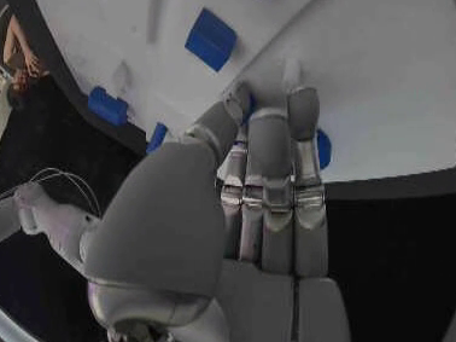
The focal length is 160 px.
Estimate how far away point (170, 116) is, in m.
0.19
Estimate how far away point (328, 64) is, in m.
0.07
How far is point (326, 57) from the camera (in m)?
0.07
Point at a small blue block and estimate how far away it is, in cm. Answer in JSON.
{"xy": [210, 38], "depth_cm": 6.7}
